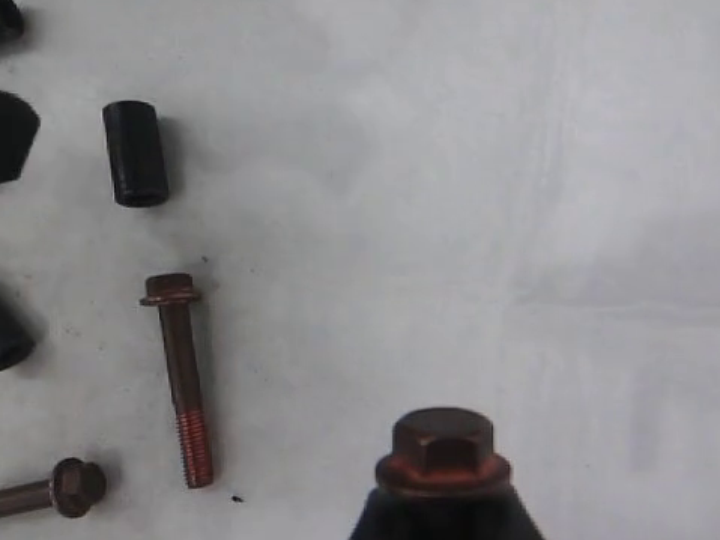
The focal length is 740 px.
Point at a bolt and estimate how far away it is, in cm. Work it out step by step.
Location: (170, 292)
Edge pixels: (168, 274), (182, 457)
Size in the image = √((182 - 168)² + (457 - 274)²) = 184 px
Physical size ≈ 6.2 cm
Distance from the camera = focal length × physical size / size in the image = 740 × 6.2 / 184 = 24.9 cm
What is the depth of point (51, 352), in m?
0.27
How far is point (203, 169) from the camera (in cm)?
26.5
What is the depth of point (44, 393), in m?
0.27
